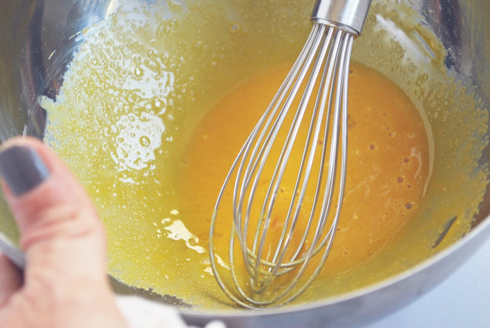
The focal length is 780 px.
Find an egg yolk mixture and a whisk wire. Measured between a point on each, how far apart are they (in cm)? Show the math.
Egg yolk mixture: pixel (368, 164), depth ≈ 39.2 cm
Whisk wire: pixel (254, 164), depth ≈ 36.7 cm
Gap in the image plane ≈ 5.7 cm
Depth gap = 39.2 - 36.7 = 2.5 cm
Total distance = √(gap in the image plane² + depth gap²) = √(5.7² + 2.5²) = 6.2 cm
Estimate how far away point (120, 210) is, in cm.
38.4
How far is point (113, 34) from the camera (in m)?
0.402
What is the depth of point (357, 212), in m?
0.382
